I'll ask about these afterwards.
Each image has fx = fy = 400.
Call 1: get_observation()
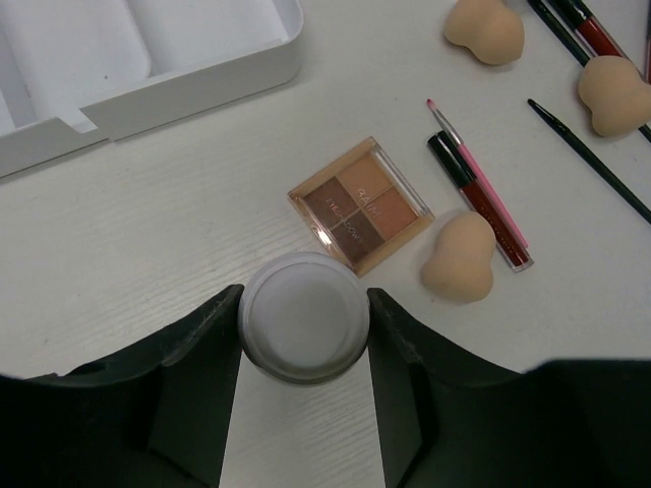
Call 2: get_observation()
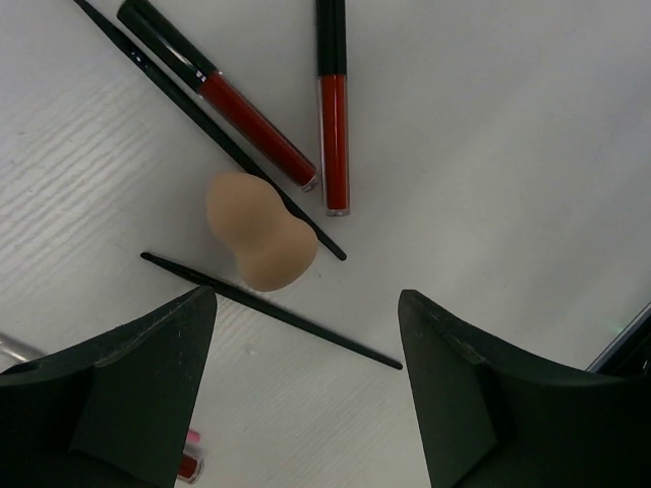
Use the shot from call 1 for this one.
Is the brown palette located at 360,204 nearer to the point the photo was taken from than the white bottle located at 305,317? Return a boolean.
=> False
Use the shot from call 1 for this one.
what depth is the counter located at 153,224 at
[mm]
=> 239 mm.
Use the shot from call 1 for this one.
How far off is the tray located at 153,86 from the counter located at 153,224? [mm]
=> 78 mm.
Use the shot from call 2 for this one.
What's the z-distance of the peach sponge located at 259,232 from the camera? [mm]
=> 164 mm.
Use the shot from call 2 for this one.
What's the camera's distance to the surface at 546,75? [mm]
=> 226 mm.
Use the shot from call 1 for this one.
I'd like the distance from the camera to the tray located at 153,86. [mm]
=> 212 mm.
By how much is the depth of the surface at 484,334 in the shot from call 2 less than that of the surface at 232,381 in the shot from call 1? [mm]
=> 28 mm.
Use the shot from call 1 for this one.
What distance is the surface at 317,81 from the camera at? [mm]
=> 263 mm.
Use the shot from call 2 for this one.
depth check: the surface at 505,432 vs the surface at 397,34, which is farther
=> The surface at 397,34.
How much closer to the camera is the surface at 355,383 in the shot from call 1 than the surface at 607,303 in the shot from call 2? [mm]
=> 62 mm.
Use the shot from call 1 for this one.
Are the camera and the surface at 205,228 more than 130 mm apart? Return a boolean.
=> True
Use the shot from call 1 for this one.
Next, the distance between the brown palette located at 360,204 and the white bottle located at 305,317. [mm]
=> 137 mm.
